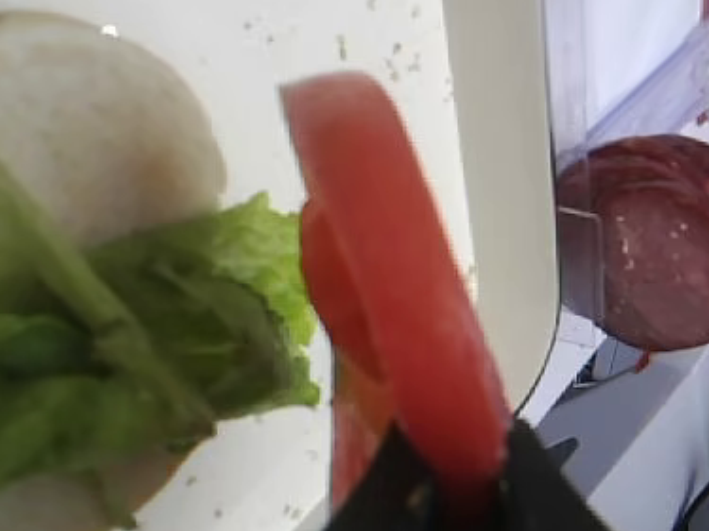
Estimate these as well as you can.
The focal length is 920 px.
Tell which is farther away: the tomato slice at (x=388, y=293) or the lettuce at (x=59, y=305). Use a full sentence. Seen from the camera, of the tomato slice at (x=388, y=293) and the lettuce at (x=59, y=305) the further one is the lettuce.
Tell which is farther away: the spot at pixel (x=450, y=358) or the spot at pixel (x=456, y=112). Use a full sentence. Seen from the camera, of the spot at pixel (x=450, y=358) and the spot at pixel (x=456, y=112) the further one is the spot at pixel (x=456, y=112).
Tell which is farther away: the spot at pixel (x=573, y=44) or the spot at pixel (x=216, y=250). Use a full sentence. Seen from the camera, of the spot at pixel (x=573, y=44) and the spot at pixel (x=216, y=250) the further one is the spot at pixel (x=573, y=44).
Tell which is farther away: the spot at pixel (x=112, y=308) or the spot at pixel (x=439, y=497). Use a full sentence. Seen from the camera, of the spot at pixel (x=112, y=308) and the spot at pixel (x=439, y=497) the further one is the spot at pixel (x=112, y=308).
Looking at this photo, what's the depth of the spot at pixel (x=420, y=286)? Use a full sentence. The camera is separated from the spot at pixel (x=420, y=286) by 3.7 inches.
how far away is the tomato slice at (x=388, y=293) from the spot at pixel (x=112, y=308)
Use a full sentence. The tomato slice at (x=388, y=293) lies at a distance from the spot at pixel (x=112, y=308) of about 2.2 inches.
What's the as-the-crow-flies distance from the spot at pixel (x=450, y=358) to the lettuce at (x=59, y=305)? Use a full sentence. A string stretched from the spot at pixel (x=450, y=358) to the lettuce at (x=59, y=305) would measure 2.6 inches.
